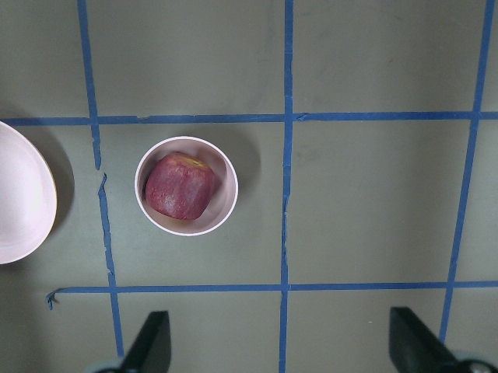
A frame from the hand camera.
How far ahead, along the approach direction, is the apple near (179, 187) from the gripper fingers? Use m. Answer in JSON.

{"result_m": 0.258}

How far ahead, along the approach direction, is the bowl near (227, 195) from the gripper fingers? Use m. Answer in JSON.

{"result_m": 0.297}

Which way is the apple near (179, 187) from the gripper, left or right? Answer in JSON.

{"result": "left"}

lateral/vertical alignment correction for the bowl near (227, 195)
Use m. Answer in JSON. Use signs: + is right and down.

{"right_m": -0.044, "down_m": -0.017}

